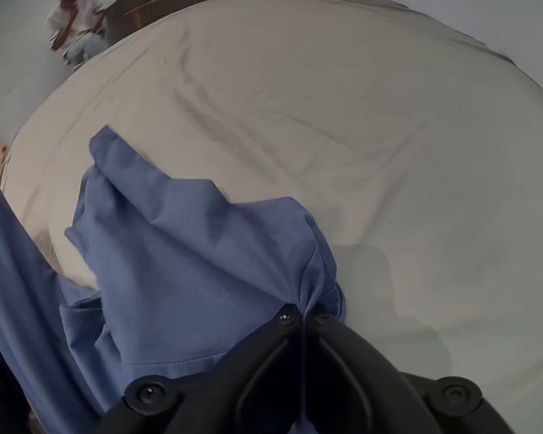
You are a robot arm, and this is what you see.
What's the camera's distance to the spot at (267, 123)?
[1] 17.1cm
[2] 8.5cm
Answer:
[1]
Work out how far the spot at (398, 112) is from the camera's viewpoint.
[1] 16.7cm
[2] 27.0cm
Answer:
[1]
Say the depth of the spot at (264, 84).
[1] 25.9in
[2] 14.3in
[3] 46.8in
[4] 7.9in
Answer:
[4]
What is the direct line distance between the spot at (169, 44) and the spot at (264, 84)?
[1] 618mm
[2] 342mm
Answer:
[2]
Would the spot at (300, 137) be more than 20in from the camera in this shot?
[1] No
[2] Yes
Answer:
[1]
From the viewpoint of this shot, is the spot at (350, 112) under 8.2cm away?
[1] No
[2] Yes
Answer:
[1]
